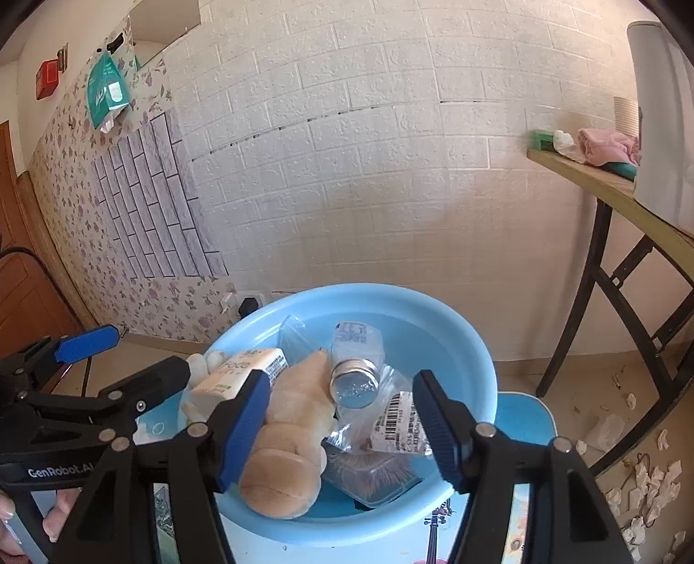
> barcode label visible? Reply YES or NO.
YES
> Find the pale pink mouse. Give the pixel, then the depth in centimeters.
I can't spot any pale pink mouse.
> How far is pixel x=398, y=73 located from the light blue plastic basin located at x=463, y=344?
55.8cm
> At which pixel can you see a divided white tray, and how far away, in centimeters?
I'd need a view that shows the divided white tray, and this one doesn't.
